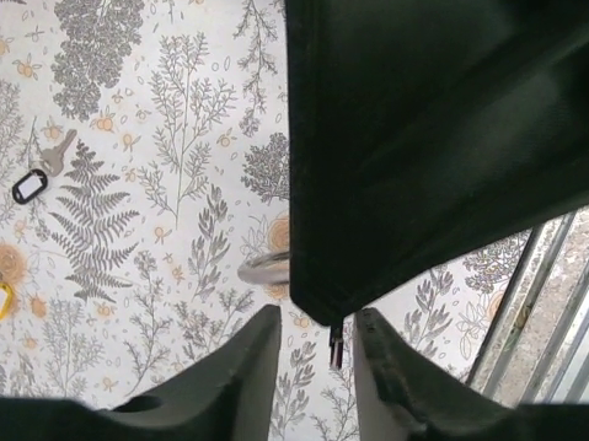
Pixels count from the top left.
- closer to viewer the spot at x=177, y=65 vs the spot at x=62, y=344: The spot at x=177, y=65
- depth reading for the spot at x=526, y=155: 3.2 in
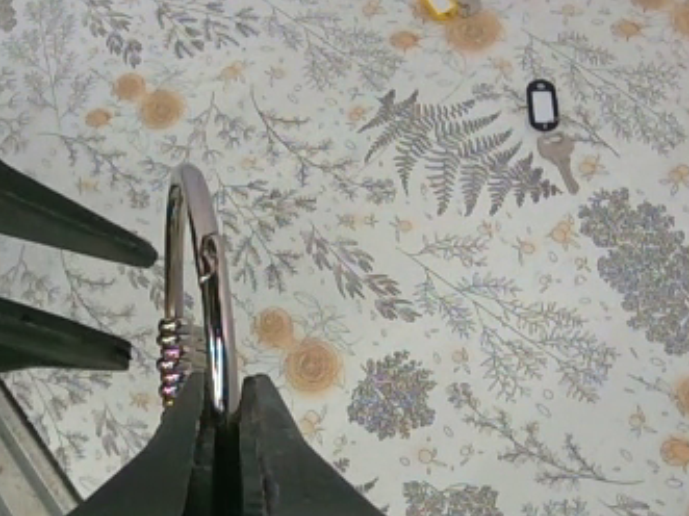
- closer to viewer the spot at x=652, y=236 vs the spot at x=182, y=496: The spot at x=182, y=496
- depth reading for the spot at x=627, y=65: 26.2 in
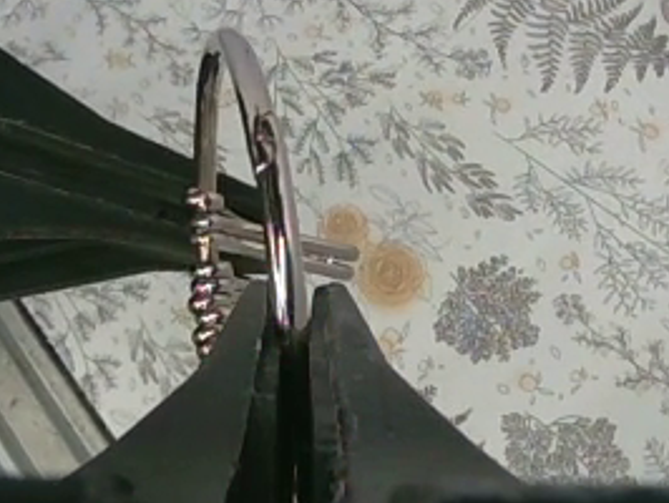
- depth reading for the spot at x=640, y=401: 21.0 in
